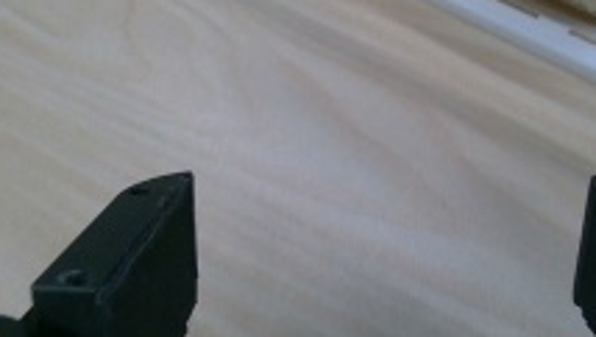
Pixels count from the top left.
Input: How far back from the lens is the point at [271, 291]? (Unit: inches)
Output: 5.5 inches.
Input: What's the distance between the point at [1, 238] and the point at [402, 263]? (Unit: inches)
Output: 3.8 inches.
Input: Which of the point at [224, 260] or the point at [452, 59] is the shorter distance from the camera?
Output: The point at [224, 260].
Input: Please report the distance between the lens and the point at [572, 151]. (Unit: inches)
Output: 5.9 inches.
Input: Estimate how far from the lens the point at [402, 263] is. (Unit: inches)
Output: 5.5 inches.
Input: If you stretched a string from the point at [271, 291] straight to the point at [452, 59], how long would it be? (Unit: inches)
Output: 3.2 inches.
